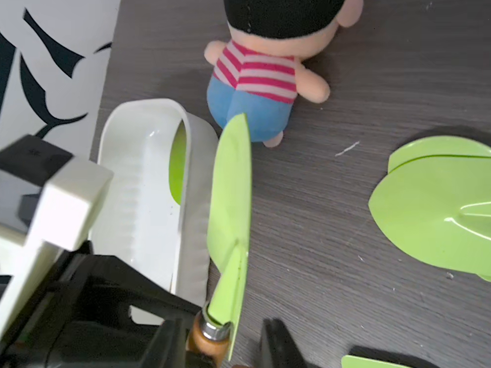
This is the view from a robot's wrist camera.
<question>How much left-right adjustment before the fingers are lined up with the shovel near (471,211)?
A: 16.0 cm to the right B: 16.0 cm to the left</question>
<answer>A: 16.0 cm to the right</answer>
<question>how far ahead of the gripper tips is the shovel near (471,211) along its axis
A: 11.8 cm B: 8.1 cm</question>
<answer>A: 11.8 cm</answer>
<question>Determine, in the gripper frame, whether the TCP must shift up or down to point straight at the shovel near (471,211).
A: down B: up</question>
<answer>A: down</answer>
